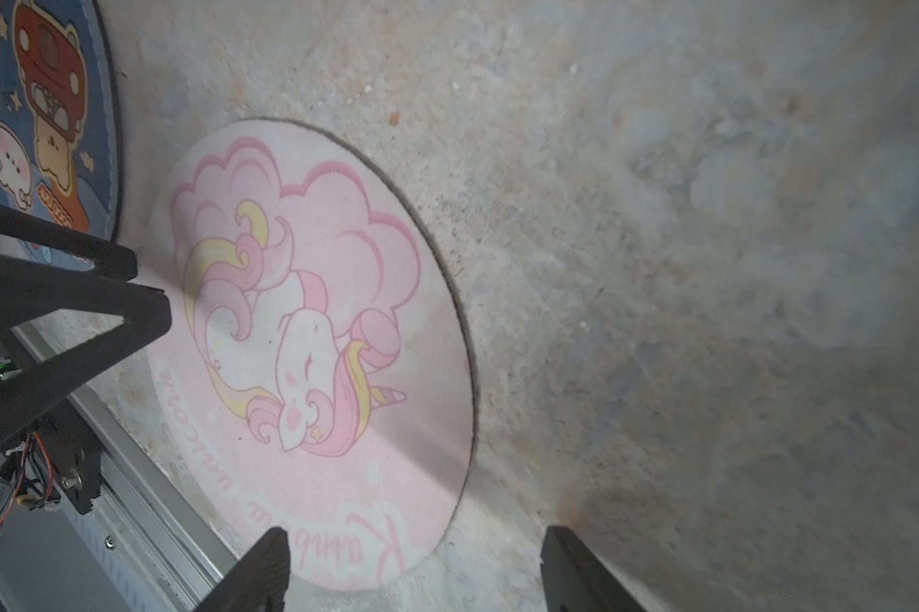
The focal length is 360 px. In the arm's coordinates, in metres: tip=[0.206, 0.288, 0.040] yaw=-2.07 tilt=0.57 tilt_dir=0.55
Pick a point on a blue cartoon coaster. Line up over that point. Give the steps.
Blue cartoon coaster: pixel (39, 71)
Where the gripper would land: (460, 482)
Offset right in the picture ~ -0.246 m
Offset up in the picture ~ 0.159 m
Picture right, in the arm's axes = (cos(yaw), sin(yaw)) = (cos(-2.07), sin(-2.07)) = (-0.479, -0.878)
Picture up, in the arm's axes = (-sin(yaw), cos(yaw)) = (0.878, -0.479)
Move = offset right * picture right + offset up * picture up = -0.246 * (-0.479, -0.878) + 0.159 * (0.878, -0.479) = (0.257, 0.140) m
New position = tip + move = (0.206, 0.288) + (0.257, 0.140) = (0.463, 0.428) m
Length of the move = sqrt(0.257**2 + 0.140**2) = 0.293 m
Lined up before the move (within 0.02 m)? 0.293 >= 0.02, so no
